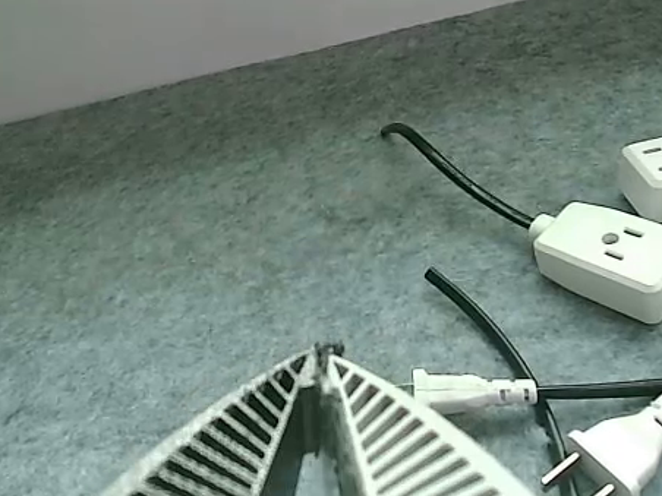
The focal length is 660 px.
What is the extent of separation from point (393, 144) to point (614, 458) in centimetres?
20.4

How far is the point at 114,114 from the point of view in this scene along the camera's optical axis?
1.554ft

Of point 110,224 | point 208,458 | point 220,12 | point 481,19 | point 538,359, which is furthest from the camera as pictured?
point 220,12

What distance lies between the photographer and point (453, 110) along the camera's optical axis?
351mm

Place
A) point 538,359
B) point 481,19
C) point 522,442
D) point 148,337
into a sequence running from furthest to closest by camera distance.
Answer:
point 481,19
point 148,337
point 538,359
point 522,442

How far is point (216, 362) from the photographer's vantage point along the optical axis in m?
0.271

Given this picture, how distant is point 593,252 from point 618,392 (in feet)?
0.163

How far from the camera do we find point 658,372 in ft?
0.686

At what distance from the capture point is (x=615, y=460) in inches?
7.12

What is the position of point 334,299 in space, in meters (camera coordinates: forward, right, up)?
(0.276, 0.002, -0.022)

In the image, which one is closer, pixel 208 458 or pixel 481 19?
pixel 208 458

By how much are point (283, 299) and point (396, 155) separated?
101 mm

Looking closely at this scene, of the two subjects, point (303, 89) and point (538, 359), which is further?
point (303, 89)

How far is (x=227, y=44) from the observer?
458 millimetres

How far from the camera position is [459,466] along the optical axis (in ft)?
0.314

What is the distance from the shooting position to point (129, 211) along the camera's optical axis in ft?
1.236

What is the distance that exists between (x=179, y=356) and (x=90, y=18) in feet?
0.933

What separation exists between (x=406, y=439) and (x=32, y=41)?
463 mm

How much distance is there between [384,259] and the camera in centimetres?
28.4

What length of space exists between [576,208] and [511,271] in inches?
1.33

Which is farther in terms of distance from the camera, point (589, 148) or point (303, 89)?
point (303, 89)

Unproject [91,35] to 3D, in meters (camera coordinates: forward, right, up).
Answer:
(0.463, -0.165, 0.146)

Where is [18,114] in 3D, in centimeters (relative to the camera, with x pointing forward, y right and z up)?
(51.6, -24.0, 10.2)
